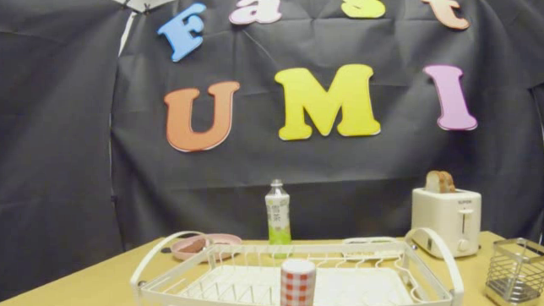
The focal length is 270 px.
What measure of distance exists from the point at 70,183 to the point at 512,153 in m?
1.675

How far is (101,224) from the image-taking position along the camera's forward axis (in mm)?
900

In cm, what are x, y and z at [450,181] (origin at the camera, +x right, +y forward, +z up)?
(44.9, 58.0, -6.0)

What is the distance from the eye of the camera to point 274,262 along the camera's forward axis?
547 mm

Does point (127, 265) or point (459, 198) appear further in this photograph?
point (127, 265)

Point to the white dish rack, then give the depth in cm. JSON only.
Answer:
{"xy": [362, 287], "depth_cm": 39.2}

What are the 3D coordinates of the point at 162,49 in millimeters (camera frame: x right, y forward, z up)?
(-521, 1138, 595)

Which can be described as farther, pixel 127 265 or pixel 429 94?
pixel 429 94

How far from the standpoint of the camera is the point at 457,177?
2.597 ft

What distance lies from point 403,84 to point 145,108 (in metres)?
1.010

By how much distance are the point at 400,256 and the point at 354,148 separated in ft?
1.537

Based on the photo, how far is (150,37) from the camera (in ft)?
3.803

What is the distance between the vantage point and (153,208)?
998 mm

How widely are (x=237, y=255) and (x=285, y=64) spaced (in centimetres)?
78.7

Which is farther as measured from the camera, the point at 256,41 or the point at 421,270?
the point at 256,41

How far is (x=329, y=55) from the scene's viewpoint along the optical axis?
0.968m

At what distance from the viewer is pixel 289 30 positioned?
3.352 ft

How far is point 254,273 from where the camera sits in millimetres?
488
